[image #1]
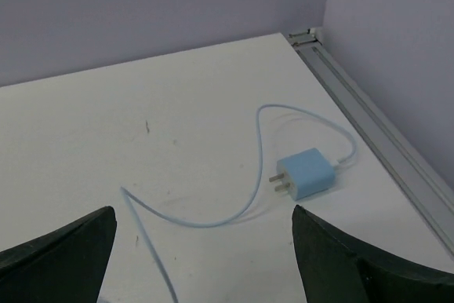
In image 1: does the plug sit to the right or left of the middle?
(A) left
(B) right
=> B
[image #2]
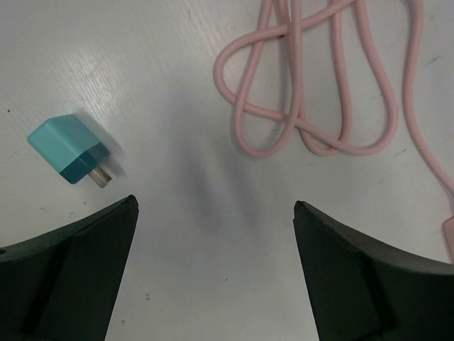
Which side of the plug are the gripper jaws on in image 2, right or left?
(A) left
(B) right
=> B
